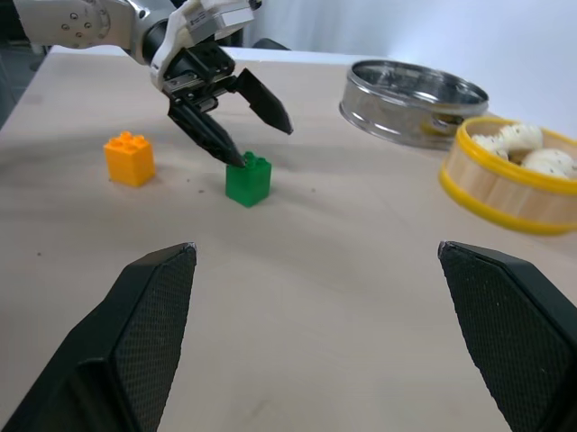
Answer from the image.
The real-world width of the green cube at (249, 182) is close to 4.0 centimeters.
